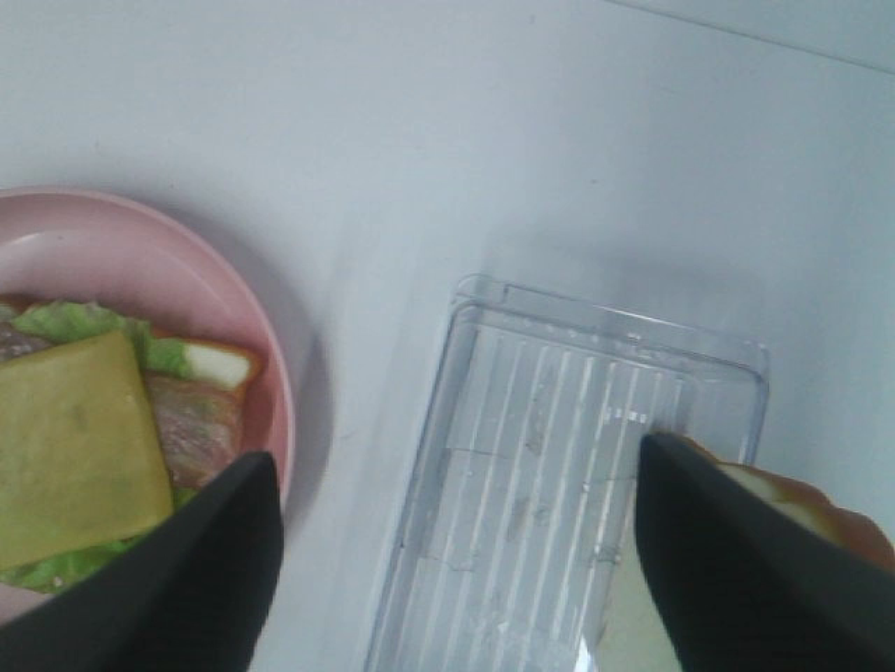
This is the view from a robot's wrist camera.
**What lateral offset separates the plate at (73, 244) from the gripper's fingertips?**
left: 0.162 meters

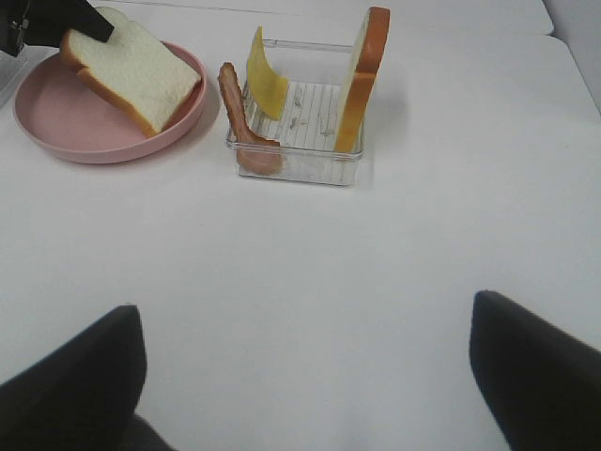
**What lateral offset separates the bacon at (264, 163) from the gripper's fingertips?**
left: 0.029 meters

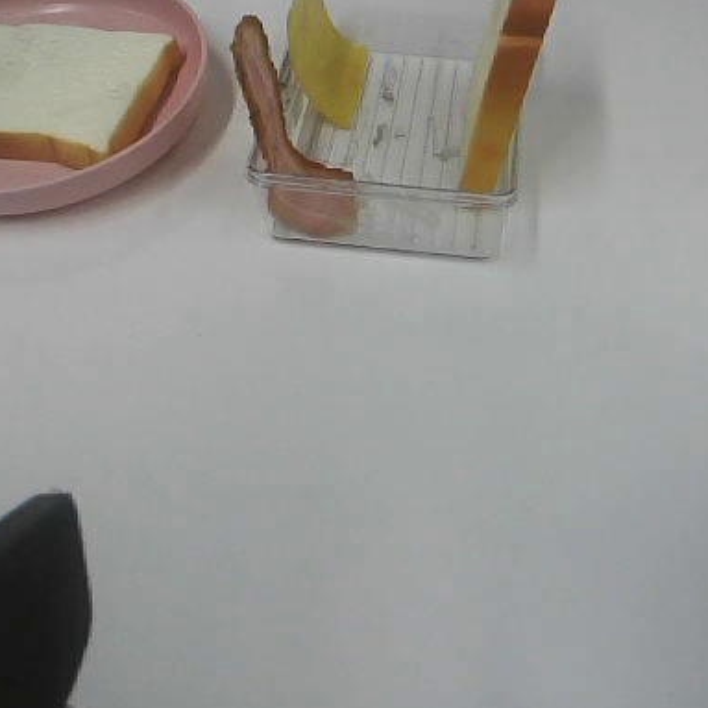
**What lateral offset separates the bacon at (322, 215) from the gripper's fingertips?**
left: 0.029 meters

